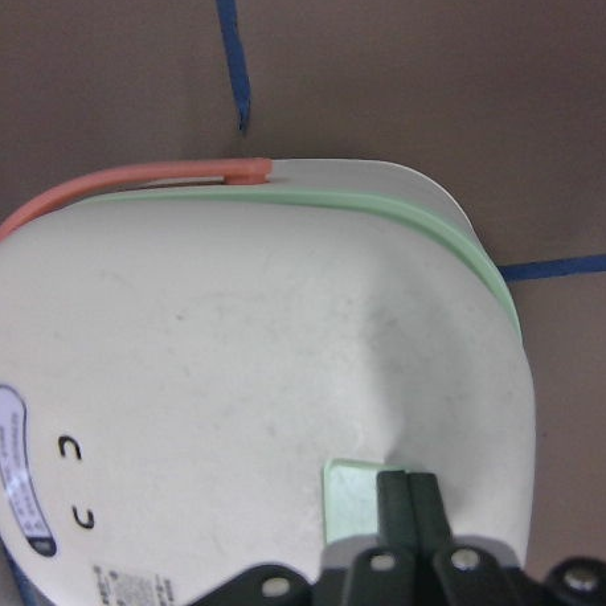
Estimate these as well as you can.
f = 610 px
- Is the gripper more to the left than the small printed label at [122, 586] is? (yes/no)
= no
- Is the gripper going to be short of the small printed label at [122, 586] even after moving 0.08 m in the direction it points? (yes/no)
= no
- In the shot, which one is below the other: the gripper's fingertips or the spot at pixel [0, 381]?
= the gripper's fingertips
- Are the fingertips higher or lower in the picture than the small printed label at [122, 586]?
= higher
